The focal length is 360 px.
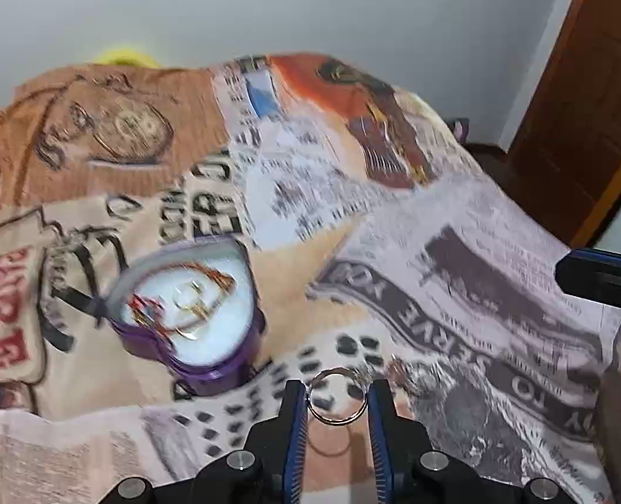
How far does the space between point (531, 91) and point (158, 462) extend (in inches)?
90.33

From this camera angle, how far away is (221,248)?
24.2cm

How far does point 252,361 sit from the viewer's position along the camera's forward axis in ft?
0.679

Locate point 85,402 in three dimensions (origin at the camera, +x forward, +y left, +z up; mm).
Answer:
(177, 141, -86)

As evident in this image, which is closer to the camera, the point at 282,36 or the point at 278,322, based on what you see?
the point at 278,322

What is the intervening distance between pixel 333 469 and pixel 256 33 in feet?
4.605

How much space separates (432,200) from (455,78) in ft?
5.357

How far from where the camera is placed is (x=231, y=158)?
14.18 inches

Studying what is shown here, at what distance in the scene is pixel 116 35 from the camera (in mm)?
959

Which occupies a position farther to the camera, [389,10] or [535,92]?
[535,92]

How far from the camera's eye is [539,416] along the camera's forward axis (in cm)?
15.1

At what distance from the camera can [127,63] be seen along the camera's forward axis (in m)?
1.050

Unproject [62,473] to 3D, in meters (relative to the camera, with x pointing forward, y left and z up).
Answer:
(0.134, 0.140, -0.112)

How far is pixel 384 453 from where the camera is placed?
0.077 m

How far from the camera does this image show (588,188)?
142.3 cm

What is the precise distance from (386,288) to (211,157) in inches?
9.03

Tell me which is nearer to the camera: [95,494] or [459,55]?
[95,494]

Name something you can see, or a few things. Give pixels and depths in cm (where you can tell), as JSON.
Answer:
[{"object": "silver ring", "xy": [339, 403]}, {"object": "purple heart-shaped jewelry box", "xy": [197, 311], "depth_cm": 21.1}]
